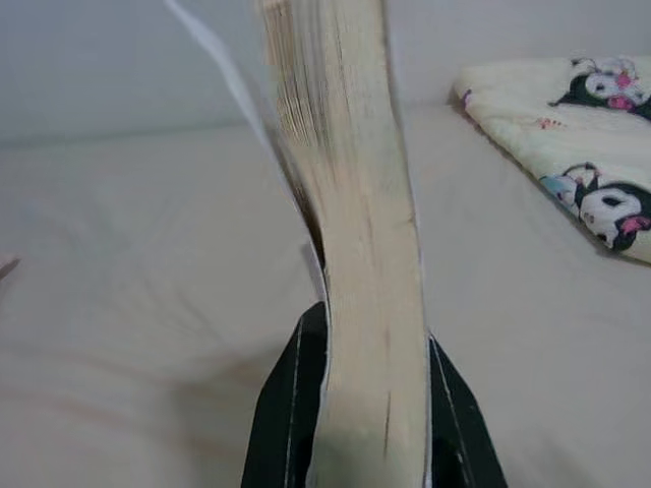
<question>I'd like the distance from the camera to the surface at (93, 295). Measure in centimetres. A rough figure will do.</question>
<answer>Around 52 cm</answer>
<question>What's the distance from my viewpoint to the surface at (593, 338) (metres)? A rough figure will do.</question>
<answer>Around 0.47 m</answer>
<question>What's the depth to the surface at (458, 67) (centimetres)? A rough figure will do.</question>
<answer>Around 89 cm</answer>
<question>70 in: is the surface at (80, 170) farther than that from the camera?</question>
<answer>No</answer>
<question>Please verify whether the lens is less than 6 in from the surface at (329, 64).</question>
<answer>Yes</answer>
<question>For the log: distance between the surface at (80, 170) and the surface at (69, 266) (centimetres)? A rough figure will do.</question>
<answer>Around 29 cm</answer>
